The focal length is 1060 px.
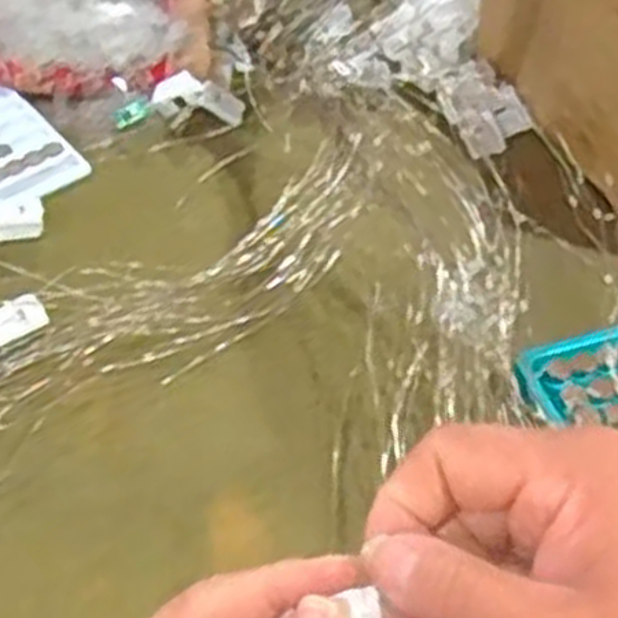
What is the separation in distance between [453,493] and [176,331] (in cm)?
20.2

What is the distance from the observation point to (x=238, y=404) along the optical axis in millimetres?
479

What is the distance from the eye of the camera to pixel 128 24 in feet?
2.103

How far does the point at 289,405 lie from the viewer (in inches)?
18.69

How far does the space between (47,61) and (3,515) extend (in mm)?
295

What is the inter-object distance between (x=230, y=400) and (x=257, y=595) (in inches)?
7.88

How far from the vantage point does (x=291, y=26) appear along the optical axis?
53.7cm

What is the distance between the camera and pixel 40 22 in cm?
65.3

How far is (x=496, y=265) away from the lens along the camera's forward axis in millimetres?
466

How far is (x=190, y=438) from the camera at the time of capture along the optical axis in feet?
1.531

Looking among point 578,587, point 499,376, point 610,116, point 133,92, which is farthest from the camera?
point 133,92

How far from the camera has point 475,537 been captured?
298 millimetres

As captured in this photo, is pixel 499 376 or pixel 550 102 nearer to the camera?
pixel 499 376

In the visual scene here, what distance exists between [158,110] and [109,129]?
0.030 metres

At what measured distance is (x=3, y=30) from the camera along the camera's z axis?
2.139 ft

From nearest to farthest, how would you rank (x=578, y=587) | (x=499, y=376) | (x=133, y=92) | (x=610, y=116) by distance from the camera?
(x=578, y=587), (x=499, y=376), (x=610, y=116), (x=133, y=92)

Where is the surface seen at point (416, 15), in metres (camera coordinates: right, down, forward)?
(0.062, -0.167, 0.645)

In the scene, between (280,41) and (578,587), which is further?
(280,41)

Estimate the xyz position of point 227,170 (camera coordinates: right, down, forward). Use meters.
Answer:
(-0.045, -0.073, 0.594)

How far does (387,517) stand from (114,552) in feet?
0.562

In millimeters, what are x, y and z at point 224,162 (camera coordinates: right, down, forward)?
(-47, -79, 604)

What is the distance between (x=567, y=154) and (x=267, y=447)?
0.791 ft

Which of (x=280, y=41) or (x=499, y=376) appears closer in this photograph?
(x=499, y=376)
